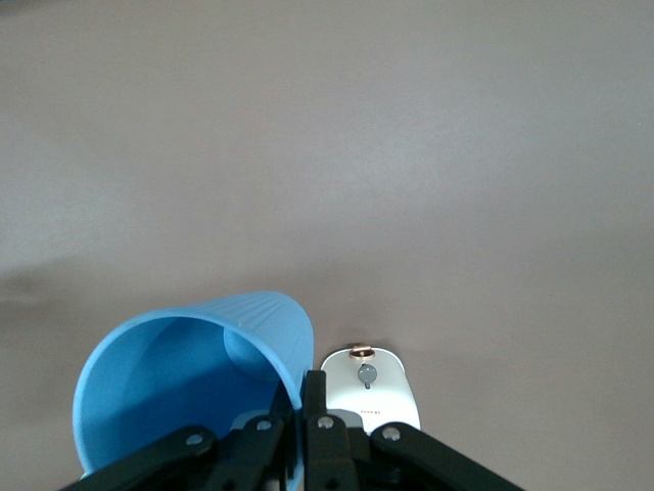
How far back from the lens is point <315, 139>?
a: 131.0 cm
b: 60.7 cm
b
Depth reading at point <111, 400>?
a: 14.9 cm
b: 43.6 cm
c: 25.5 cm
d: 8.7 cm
a
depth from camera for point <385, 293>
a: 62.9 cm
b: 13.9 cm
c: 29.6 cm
a
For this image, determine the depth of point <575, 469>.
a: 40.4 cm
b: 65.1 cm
b
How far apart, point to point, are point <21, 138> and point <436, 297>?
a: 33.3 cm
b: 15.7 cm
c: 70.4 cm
c
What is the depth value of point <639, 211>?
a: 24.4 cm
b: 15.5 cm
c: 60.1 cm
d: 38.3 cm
c
